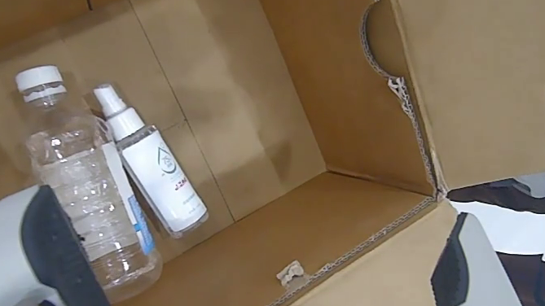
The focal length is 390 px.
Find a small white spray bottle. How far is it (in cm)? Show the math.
Pixel: (154, 163)
Edges: (101, 84), (191, 229)
Size in pixels = sqrt((191 - 101)^2 + (229 - 84)^2) = 171 px
Physical size ≈ 13.8 cm
Depth = focal length * physical size / size in pixels = 390 * 13.8 / 171 = 31.5 cm
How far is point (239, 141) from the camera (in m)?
0.379
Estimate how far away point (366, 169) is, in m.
0.338
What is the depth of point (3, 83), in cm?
29.6
